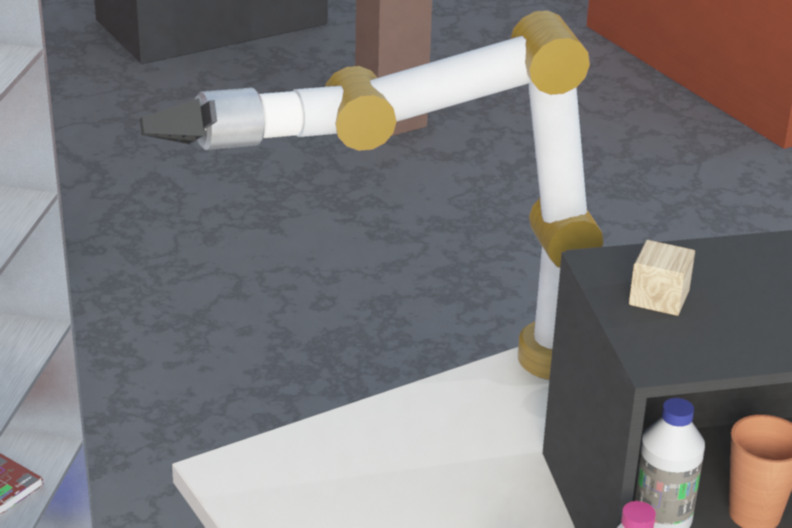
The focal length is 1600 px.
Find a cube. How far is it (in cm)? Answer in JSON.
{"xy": [662, 277], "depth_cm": 152.0}
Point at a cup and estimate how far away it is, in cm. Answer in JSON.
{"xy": [758, 476], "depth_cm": 160.6}
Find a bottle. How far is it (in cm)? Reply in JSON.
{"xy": [671, 465], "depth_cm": 159.5}
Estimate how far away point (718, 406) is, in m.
1.784
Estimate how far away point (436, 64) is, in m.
1.684
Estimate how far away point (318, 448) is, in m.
1.767
